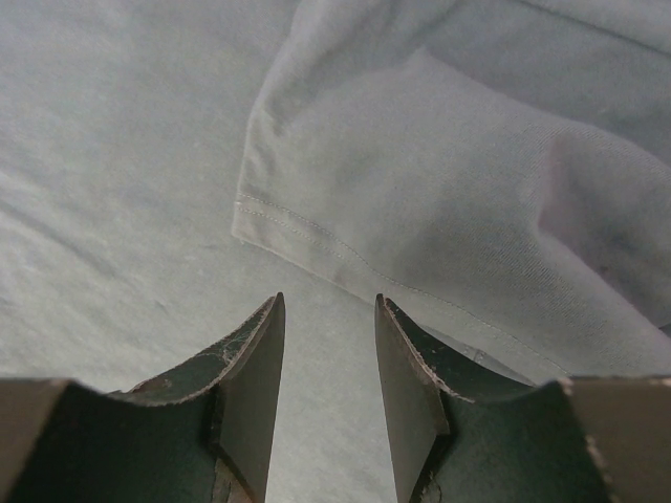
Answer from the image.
Is the cloth at (x=455, y=157) to your left, gripper-wise? Write 1 for yes and 0 for no. Answer: 0
how far ahead along the gripper direction is the cloth at (x=455, y=157)
Use inches. Answer: 1.3 inches
